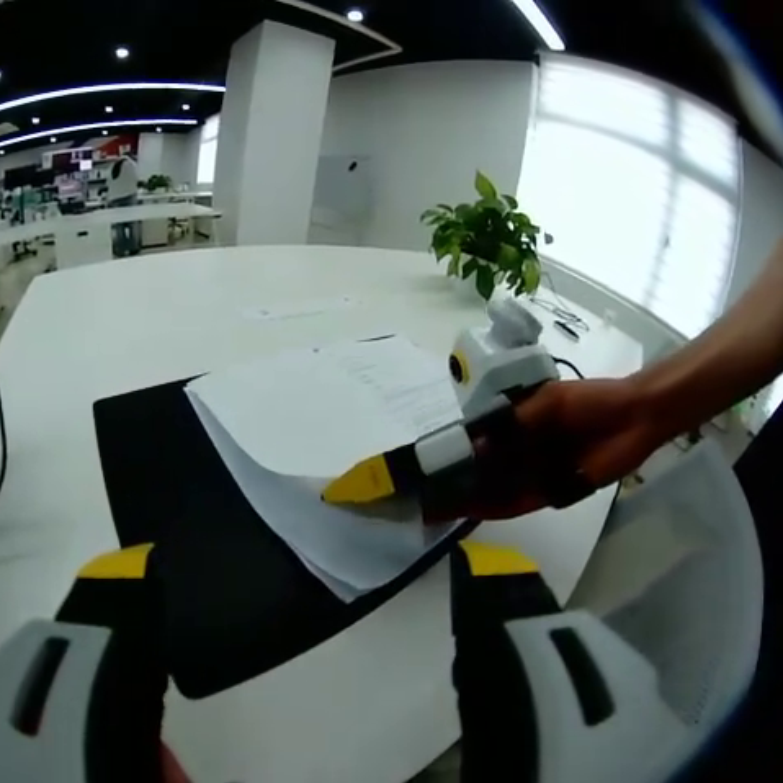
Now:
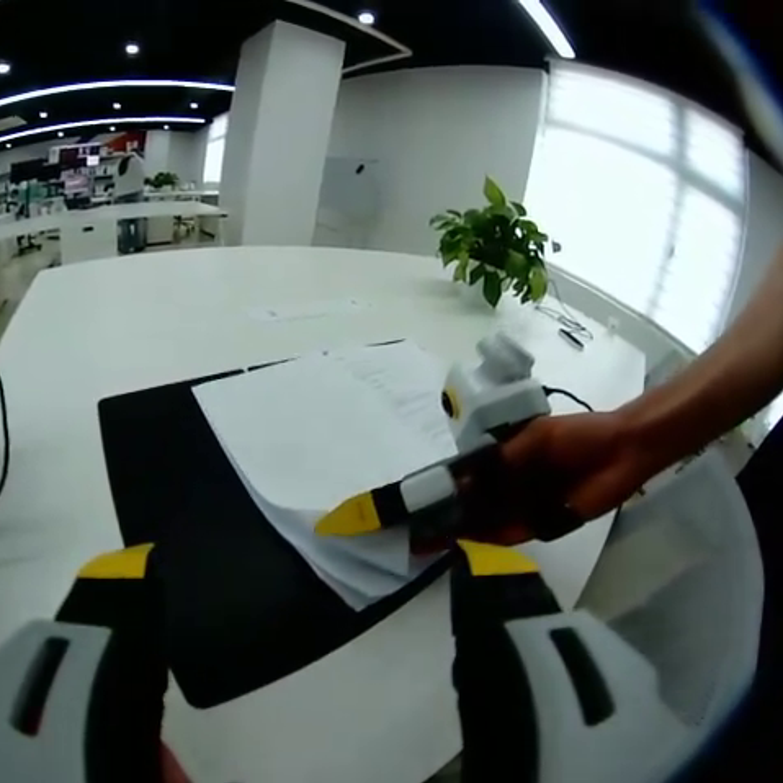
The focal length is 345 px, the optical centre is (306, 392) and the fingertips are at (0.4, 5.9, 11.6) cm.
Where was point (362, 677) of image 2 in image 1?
[354, 667]
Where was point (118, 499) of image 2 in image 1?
[113, 498]
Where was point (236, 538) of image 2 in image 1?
[229, 534]
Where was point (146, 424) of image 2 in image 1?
[140, 423]
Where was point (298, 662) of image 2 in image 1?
[290, 653]
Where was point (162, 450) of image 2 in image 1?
[156, 449]
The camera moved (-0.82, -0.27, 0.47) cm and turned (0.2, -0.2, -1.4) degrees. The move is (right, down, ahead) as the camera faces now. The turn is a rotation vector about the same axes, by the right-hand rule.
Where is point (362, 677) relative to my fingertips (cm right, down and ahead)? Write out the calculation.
Match in image 1: (354, 667)
Lens distortion: too large to triangulate
Estimated depth ≈ 15.9 cm
Right of the camera ≈ 3.5 cm
Down from the camera ≈ 17.9 cm
From the fingertips = (right, down, depth) - fingertips = (3.5, 17.9, 15.9) - (0.4, 5.9, 11.6) = (3.1, 12.0, 4.3) cm
Between the fingers? no
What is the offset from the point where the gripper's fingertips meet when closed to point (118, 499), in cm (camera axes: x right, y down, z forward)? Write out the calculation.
Match in image 1: (113, 498)
Lens distortion: too large to triangulate
Estimated depth ≈ 24.4 cm
Right of the camera ≈ -15.4 cm
Down from the camera ≈ 8.8 cm
From the fingertips = (right, down, depth) - fingertips = (-15.4, 8.8, 24.4) - (0.4, 5.9, 11.6) = (-15.8, 2.9, 12.8) cm
Between the fingers? no
